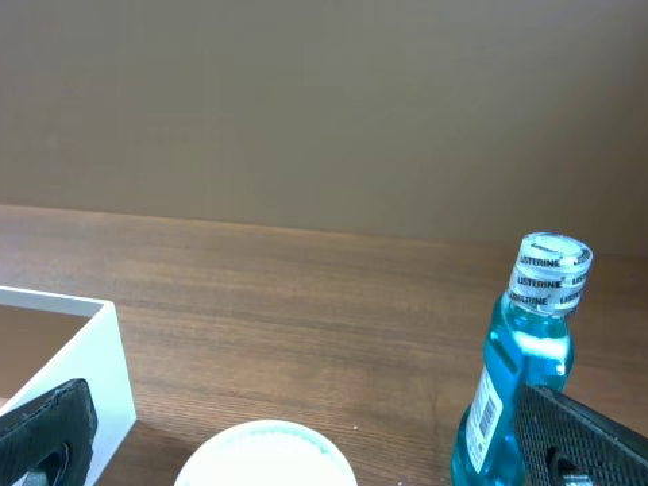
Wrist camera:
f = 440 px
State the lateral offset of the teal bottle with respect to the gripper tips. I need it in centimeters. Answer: Right by 9.7 cm
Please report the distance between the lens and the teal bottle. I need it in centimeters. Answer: 19.9 cm
